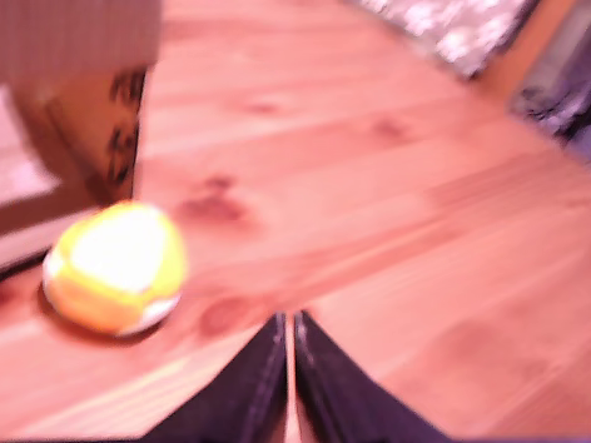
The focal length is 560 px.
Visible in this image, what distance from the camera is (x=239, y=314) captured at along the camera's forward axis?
10.94 inches

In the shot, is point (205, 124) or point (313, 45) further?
point (313, 45)

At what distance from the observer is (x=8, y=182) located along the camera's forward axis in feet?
0.908

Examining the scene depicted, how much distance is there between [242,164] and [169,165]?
4.9cm

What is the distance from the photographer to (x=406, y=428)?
80 mm

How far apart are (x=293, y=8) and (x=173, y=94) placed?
0.860ft

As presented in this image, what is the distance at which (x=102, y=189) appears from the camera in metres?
0.293

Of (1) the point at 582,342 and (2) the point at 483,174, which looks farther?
(2) the point at 483,174

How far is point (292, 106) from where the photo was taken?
0.451m

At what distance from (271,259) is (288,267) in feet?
0.035

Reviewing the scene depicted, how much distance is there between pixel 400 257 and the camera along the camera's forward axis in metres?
0.345

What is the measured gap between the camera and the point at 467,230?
386 mm

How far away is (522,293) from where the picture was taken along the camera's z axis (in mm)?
351

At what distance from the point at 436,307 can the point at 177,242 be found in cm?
15.3

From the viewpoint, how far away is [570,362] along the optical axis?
31.7 centimetres

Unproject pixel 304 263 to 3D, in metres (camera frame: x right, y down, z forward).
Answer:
(0.005, 0.024, 0.318)

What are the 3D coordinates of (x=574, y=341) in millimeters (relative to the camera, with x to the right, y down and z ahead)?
(157, 67, 331)

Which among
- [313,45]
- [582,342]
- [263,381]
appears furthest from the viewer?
[313,45]

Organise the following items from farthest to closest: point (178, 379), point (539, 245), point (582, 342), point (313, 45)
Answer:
point (313, 45), point (539, 245), point (582, 342), point (178, 379)

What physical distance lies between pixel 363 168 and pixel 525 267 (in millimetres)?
124

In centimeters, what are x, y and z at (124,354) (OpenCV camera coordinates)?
(-7.4, 5.8, 24.4)

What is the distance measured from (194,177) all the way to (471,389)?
0.642ft

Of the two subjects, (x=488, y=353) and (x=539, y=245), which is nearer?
(x=488, y=353)
